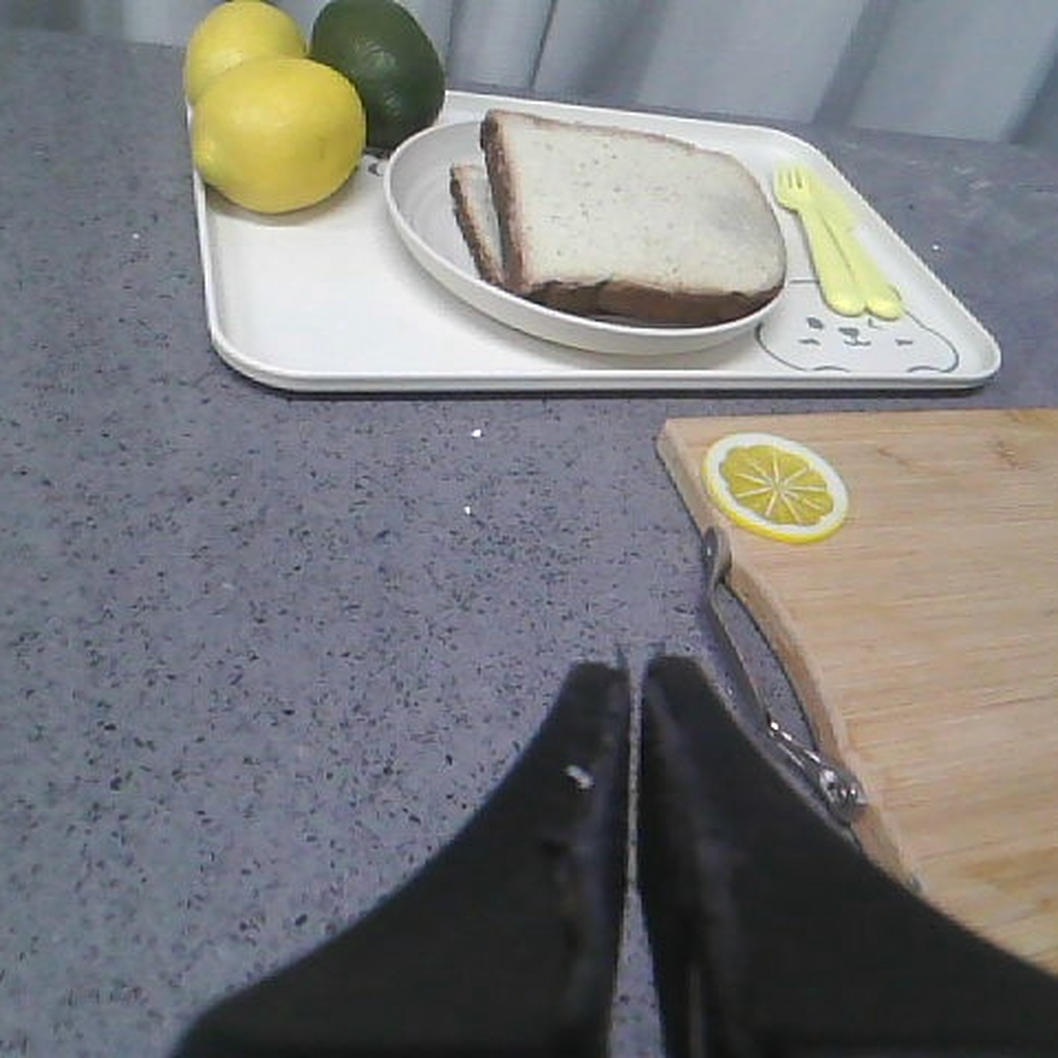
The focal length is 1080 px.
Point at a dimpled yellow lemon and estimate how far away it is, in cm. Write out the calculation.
Pixel: (281, 122)
Opposite edges: (192, 135), (364, 135)
Span in the image = 364 - 192 = 172 px
True span ≈ 7.4 cm
Depth = focal length * true span / span in the image = 1080 * 7.4 / 172 = 46.5 cm
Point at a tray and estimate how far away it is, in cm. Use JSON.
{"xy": [318, 303], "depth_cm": 45.4}
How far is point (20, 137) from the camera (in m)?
0.500
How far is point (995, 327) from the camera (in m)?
0.602
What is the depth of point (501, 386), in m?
0.433
